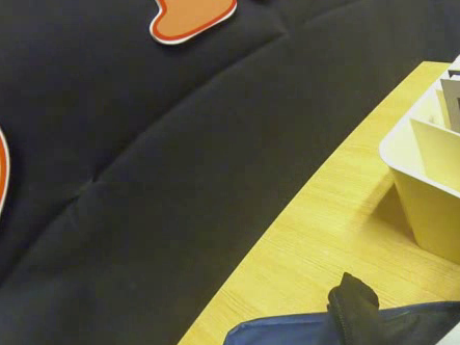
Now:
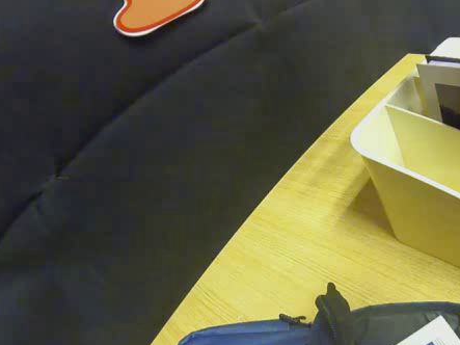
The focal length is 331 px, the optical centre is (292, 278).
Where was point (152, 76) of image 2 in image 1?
[186, 84]
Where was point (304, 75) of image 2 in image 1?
[327, 84]
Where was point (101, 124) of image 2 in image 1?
[136, 131]
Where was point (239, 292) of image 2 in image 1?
[265, 296]
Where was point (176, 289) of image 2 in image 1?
[201, 292]
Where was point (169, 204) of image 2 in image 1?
[199, 210]
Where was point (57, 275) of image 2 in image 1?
[89, 279]
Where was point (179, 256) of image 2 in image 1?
[206, 260]
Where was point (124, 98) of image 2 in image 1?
[158, 105]
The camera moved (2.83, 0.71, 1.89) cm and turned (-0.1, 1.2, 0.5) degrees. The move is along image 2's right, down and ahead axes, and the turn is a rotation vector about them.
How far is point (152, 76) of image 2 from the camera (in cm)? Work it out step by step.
Match in image 1: (186, 84)
Lens distortion: too large to triangulate
Estimated depth ≈ 28.8 cm
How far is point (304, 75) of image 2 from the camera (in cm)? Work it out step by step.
Match in image 1: (327, 84)
Lens distortion: too large to triangulate
Estimated depth ≈ 48.6 cm
